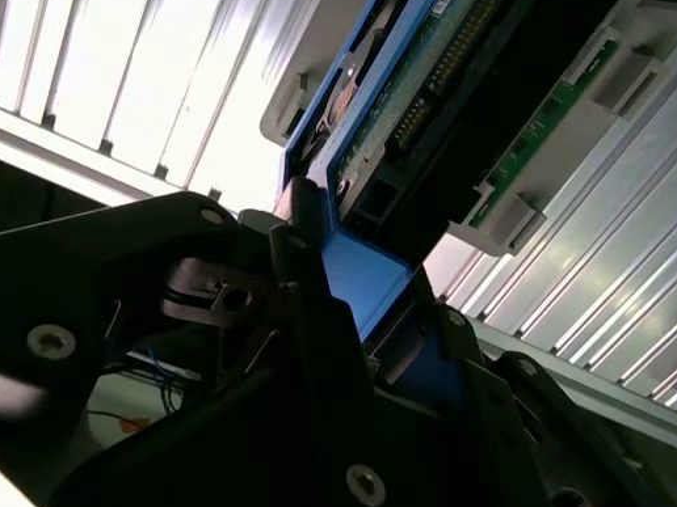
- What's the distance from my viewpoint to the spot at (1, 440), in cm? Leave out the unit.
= 6.3
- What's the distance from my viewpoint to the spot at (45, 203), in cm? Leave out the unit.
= 124.2
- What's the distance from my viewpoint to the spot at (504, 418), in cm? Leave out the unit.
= 9.1
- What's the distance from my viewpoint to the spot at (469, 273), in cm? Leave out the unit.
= 41.5
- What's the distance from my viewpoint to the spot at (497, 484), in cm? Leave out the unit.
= 7.6
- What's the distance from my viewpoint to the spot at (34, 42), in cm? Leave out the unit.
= 31.5
